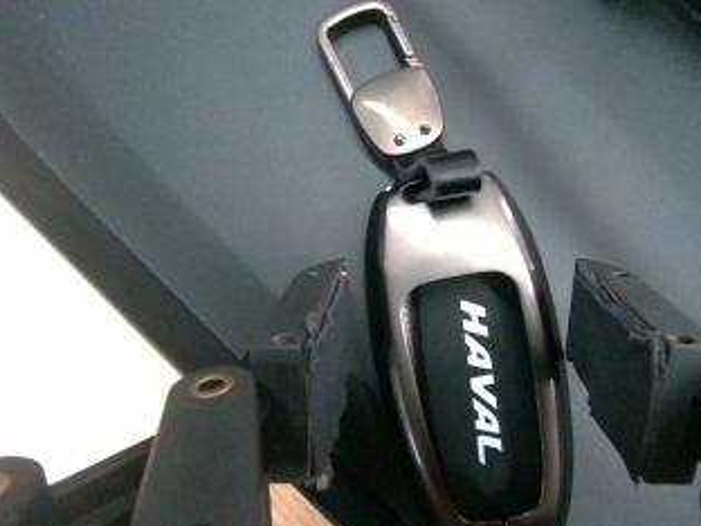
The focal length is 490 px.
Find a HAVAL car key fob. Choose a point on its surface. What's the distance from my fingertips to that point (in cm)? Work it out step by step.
Where the fingertips would meet: at (457, 297), depth ≈ 11.2 cm
HAVAL car key fob: at (468, 351), depth ≈ 8.5 cm
Forward = object depth − fingertip depth = 8.5 − 11.2 = -2.7 cm
Right of the fingertips ≈ 0.0 cm
Down from the fingertips ≈ 0.8 cm
Total distance = √(forward² + right² + down²) = √((-2.7)² + 0.0² + 0.8²) = 2.8 cm
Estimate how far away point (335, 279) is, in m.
0.089
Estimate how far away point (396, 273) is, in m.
0.088
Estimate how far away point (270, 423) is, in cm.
6.8
